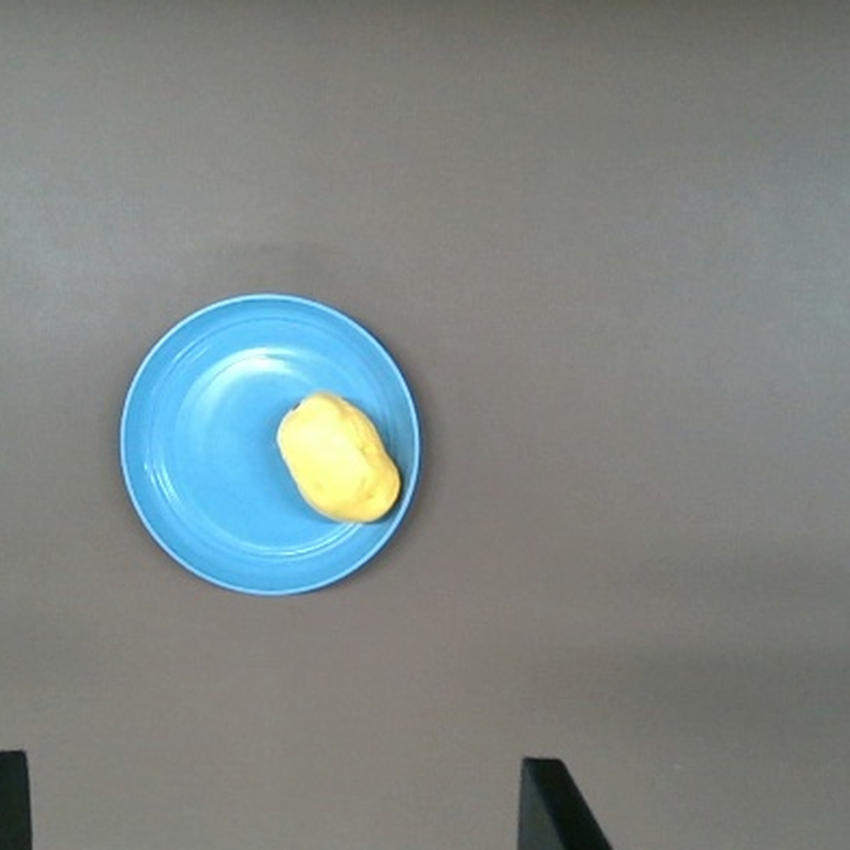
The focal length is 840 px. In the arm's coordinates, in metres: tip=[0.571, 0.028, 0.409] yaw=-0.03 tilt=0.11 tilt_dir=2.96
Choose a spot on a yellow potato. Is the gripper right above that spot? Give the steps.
Yellow potato: pixel (344, 471)
Going straight down, the gripper lands at: (377, 504)
Error right in the picture: about -0.020 m
Error up in the picture: about 0.022 m
Picture right, in the arm's axes = (cos(yaw), sin(yaw)) = (cos(-0.03), sin(-0.03)) = (1.000, -0.030)
Picture up, in the arm's axes = (-sin(yaw), cos(yaw)) = (0.030, 1.000)
Move = error right * picture right + error up * picture up = -0.020 * (1.000, -0.030) + 0.022 * (0.030, 1.000) = (-0.019, 0.023) m
New position = tip + move = (0.571, 0.028) + (-0.019, 0.023) = (0.552, 0.051) m
Length of the move = sqrt((-0.019)^2 + 0.023^2) = 0.030 m
Lined up (within 0.02 m)? 0.030 >= 0.02, so no
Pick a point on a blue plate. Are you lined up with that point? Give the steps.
Blue plate: pixel (210, 486)
Going straight down, the gripper lands at: (377, 504)
Error right in the picture: about -0.115 m
Error up in the picture: about 0.009 m
Picture right, in the arm's axes = (cos(yaw), sin(yaw)) = (cos(-0.03), sin(-0.03)) = (1.000, -0.030)
Picture up, in the arm's axes = (-sin(yaw), cos(yaw)) = (0.030, 1.000)
Move = error right * picture right + error up * picture up = -0.115 * (1.000, -0.030) + 0.009 * (0.030, 1.000) = (-0.115, 0.012) m
New position = tip + move = (0.571, 0.028) + (-0.115, 0.012) = (0.456, 0.040) m
Length of the move = sqrt((-0.115)^2 + 0.012^2) = 0.116 m
Lined up (within 0.02 m)? 0.116 >= 0.02, so no
